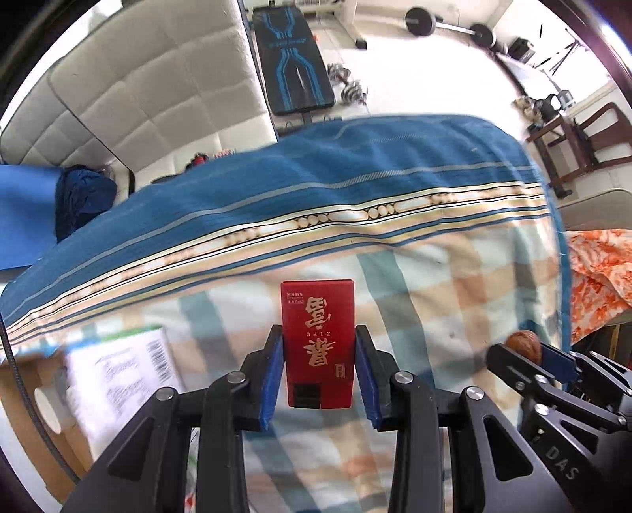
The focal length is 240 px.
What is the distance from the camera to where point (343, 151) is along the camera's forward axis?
6.68 inches

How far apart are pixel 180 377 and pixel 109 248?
13.3 cm

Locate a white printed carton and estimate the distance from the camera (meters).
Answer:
(126,379), 0.103 meters

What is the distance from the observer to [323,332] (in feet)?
0.35

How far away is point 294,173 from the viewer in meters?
0.17

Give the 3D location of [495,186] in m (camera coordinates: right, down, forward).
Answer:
(0.156, -0.071, 0.160)

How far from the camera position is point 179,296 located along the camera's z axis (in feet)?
0.55

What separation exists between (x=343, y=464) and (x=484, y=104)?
1.86m

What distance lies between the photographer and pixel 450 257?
17.4 centimetres

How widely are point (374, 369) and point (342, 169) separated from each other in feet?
0.46

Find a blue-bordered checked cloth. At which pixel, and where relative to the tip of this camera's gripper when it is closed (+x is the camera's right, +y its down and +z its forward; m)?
(435, 276), offset (0.094, -0.028, 0.046)

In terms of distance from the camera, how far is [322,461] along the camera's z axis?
166mm

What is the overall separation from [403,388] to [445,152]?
0.19 meters

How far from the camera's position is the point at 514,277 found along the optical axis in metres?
0.17

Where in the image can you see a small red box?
(318, 343)

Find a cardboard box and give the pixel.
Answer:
(24, 399)

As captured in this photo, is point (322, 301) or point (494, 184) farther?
point (494, 184)

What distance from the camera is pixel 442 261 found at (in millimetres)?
175

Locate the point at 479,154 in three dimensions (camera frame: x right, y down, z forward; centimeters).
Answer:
(14.5, -10.1, 16.3)

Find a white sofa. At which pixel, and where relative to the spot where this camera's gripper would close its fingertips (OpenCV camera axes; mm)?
(150, 91), offset (-329, -386, 168)

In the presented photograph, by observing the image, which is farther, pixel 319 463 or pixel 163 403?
pixel 319 463
